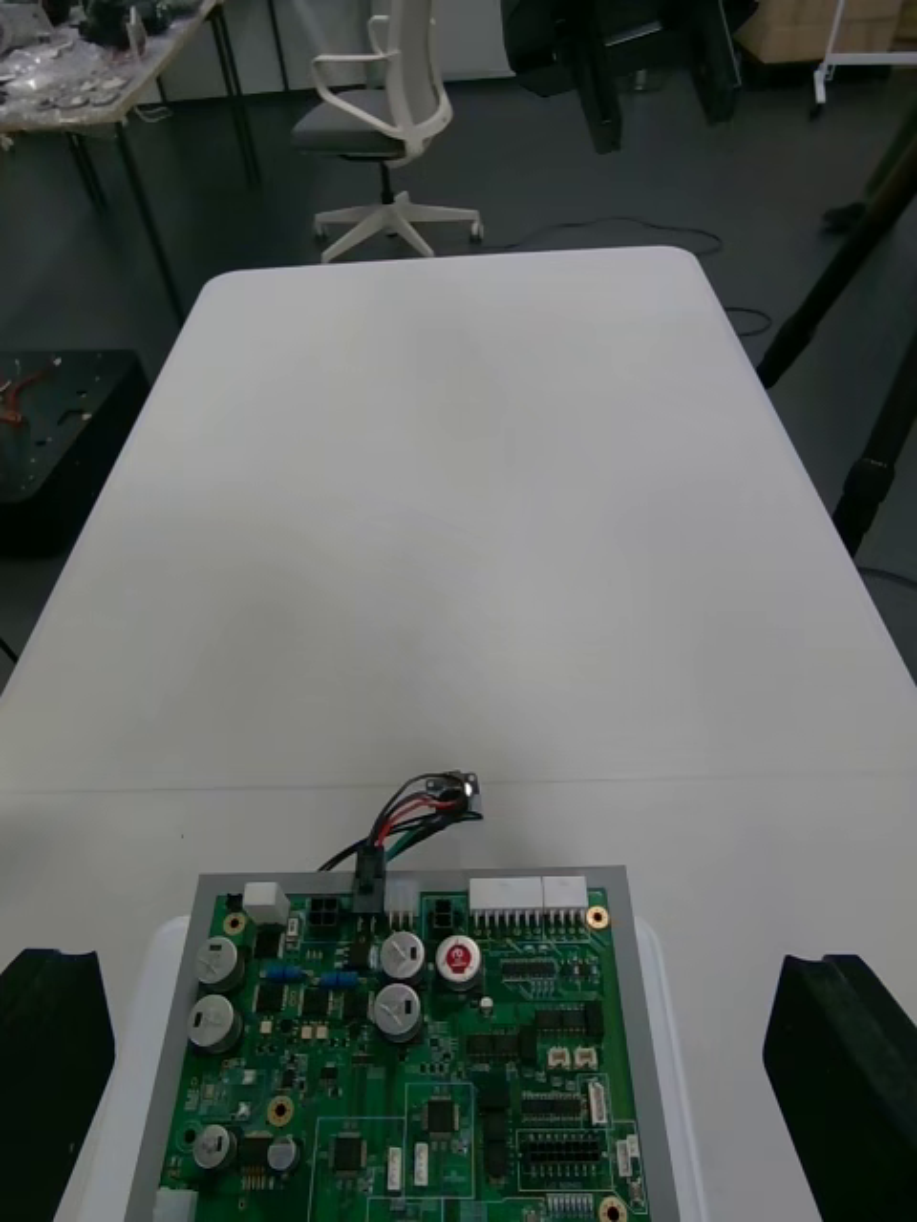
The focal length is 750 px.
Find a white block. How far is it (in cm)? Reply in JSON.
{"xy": [258, 902], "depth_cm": 30.8}
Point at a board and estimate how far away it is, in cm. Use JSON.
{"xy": [520, 1083], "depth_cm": 27.8}
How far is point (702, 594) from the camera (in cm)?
63.9
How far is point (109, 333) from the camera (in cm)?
251.7
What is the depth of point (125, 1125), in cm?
38.1
